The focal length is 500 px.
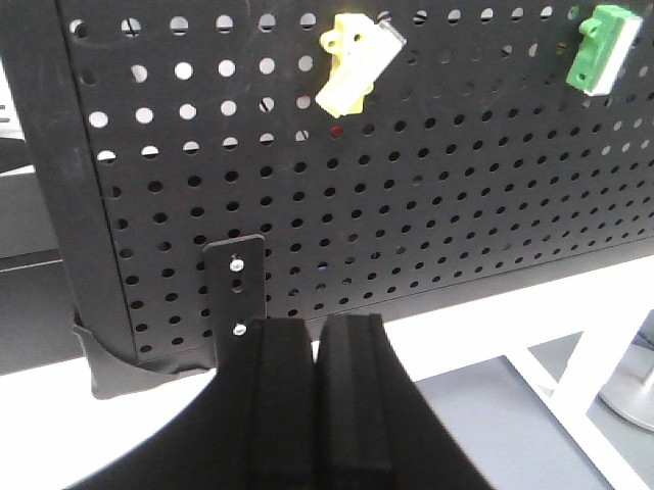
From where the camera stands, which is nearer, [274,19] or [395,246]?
[274,19]

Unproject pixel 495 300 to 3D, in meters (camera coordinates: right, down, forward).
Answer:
(0.126, 0.055, 0.355)

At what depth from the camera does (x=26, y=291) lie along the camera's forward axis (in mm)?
255

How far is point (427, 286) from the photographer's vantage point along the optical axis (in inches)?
12.57

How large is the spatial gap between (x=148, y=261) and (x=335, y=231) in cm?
9.3

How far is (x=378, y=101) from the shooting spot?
22.5 centimetres

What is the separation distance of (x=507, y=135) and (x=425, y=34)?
0.263ft

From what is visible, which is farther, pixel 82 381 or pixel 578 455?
pixel 578 455

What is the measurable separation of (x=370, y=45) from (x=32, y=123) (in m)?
0.125

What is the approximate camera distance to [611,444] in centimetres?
120.3

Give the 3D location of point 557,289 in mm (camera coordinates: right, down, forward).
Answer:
(177, 49, 371)

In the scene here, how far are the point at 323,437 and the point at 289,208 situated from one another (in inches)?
6.84

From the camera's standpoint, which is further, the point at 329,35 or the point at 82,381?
the point at 82,381

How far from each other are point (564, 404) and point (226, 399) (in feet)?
4.461

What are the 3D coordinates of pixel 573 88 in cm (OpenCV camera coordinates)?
(13.3, -6.9, 26.0)

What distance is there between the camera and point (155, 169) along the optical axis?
0.206m

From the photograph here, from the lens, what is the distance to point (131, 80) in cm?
18.3

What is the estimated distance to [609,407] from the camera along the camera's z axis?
50.24 inches

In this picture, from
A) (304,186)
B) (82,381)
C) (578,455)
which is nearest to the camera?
(304,186)

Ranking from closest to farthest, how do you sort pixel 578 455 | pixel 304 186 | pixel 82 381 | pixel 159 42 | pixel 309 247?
pixel 159 42 < pixel 304 186 < pixel 309 247 < pixel 82 381 < pixel 578 455

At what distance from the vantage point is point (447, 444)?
0.071m

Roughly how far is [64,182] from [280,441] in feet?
0.530

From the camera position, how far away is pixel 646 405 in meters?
1.270
